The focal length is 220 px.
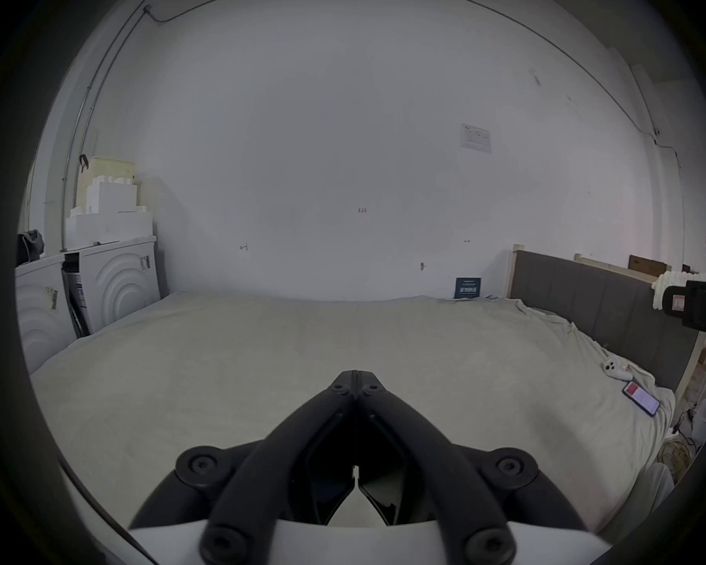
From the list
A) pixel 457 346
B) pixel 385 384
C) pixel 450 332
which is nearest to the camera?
pixel 385 384

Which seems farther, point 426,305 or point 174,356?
point 426,305

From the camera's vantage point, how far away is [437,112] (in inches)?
38.58

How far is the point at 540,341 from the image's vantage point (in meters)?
0.621

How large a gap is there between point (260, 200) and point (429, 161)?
37.10 inches

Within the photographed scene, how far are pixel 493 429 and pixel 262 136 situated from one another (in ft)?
4.924

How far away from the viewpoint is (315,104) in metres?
0.952

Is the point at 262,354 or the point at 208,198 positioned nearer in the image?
the point at 262,354

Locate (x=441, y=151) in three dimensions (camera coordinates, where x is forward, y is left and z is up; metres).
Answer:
(1.044, -0.490, 0.733)

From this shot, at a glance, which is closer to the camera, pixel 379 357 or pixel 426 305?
pixel 379 357

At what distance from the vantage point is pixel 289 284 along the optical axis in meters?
1.193

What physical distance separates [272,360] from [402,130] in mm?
1230

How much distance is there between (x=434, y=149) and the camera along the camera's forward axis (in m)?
1.042

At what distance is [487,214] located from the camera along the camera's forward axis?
3.744 ft

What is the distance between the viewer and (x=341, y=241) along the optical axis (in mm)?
1151

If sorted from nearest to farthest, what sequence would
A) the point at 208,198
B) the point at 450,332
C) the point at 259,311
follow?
the point at 450,332 → the point at 259,311 → the point at 208,198

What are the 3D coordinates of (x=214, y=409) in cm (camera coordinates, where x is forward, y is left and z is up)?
(37.2, 29.7, -27.5)

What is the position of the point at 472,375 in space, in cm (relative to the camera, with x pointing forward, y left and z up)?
(51.9, -32.4, -25.5)

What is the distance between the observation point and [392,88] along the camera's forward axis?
936 millimetres

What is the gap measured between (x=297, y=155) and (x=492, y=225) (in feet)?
3.903

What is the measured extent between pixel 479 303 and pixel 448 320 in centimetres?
33.5

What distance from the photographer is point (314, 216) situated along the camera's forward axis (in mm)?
1114

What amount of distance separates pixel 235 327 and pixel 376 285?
0.746 m
